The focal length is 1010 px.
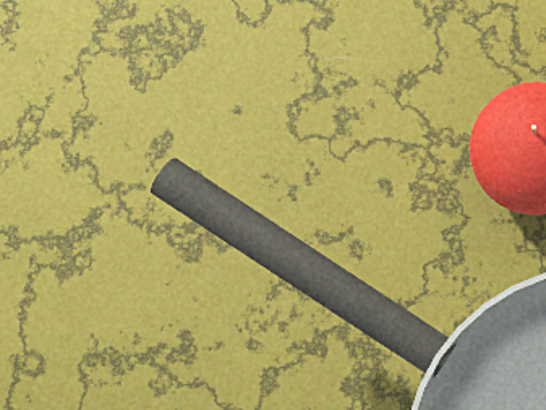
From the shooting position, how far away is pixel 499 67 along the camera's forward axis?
2.093 feet

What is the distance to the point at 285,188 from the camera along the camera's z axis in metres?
0.659

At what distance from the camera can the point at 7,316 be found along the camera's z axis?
69.1cm

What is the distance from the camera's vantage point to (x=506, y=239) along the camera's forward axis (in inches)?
24.17

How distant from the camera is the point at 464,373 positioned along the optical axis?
0.600 metres

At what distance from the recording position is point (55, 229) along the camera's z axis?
27.37 inches
